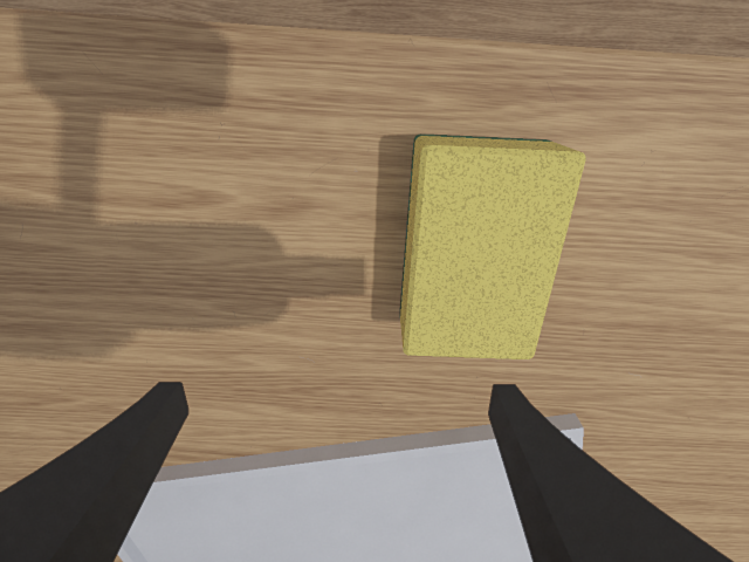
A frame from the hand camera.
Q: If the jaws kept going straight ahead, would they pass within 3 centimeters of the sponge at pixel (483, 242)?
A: no
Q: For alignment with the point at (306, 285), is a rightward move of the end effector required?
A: no
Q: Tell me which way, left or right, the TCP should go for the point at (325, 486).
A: left
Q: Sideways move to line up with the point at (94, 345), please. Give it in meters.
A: left 0.143 meters
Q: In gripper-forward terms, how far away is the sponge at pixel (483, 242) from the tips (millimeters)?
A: 61 millimeters
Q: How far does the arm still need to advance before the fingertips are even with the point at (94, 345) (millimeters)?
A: 96 millimeters
